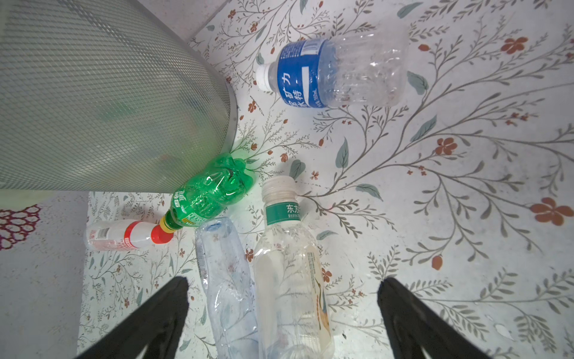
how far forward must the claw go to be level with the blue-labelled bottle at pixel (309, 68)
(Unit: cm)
15.5 centimeters
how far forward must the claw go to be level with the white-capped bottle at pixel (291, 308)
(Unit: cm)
4.5 centimeters
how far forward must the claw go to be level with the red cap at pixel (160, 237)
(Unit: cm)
19.8 centimeters
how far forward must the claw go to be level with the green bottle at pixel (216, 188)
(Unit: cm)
15.8 centimeters
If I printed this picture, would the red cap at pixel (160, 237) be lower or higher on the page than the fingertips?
higher
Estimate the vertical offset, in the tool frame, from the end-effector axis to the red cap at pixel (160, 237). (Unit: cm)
15.2 centimeters down
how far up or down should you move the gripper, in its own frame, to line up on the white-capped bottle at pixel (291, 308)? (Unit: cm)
8.6 centimeters down
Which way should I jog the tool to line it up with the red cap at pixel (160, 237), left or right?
left
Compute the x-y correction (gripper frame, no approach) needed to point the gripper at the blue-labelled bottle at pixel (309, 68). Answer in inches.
0.9 inches right and 3.5 inches up
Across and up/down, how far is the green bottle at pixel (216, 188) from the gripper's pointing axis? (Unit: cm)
8.9 centimeters left and 4.0 centimeters down
